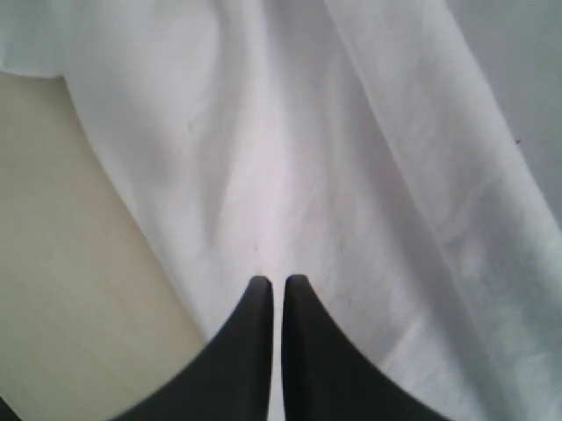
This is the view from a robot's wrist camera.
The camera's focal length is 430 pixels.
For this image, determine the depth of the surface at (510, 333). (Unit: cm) approx. 14.6 cm
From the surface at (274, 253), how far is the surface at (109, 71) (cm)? approx. 11.4 cm
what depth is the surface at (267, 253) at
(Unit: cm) approx. 18.2 cm
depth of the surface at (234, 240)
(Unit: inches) approx. 7.4 in
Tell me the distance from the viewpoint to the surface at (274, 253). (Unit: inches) approx. 7.1 in
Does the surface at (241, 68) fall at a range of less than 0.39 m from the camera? yes
